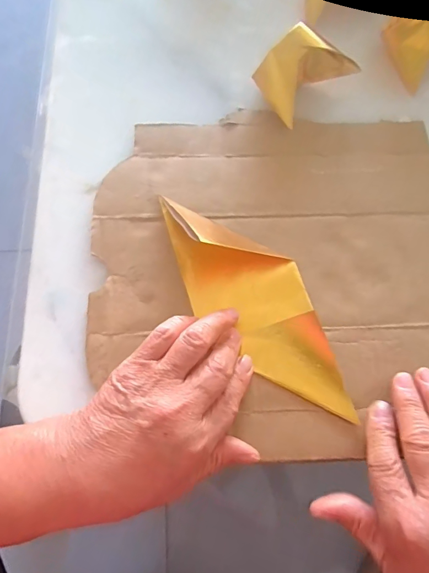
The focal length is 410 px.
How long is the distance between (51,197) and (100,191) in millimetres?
45

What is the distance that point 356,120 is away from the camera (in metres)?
0.37

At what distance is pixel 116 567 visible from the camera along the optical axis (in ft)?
2.24

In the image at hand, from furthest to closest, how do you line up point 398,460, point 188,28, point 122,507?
point 188,28
point 398,460
point 122,507

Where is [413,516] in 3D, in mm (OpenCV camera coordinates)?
(110, 127, 226)

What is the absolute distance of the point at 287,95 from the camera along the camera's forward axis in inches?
13.71

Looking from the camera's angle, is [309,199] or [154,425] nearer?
[154,425]

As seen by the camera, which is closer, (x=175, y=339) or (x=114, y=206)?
(x=175, y=339)

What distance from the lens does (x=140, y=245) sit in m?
0.33

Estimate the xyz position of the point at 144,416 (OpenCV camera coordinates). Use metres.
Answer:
(-0.039, 0.073, 0.230)

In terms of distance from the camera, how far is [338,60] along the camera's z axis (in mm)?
366

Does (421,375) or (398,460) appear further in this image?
(421,375)

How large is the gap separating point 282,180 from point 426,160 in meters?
0.13

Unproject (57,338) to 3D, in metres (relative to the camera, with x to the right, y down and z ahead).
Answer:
(-0.119, 0.039, 0.308)

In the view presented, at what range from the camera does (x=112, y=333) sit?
0.30 meters

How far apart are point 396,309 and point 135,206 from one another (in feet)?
0.72

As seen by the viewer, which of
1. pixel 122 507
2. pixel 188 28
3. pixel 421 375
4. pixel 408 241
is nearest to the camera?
pixel 122 507

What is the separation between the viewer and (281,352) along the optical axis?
303mm

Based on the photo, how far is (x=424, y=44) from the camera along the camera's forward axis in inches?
13.85

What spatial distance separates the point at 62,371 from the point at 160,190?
16.1cm

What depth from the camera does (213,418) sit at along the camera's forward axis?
249mm

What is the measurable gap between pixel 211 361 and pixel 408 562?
0.15 m

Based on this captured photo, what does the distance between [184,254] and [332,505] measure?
202mm
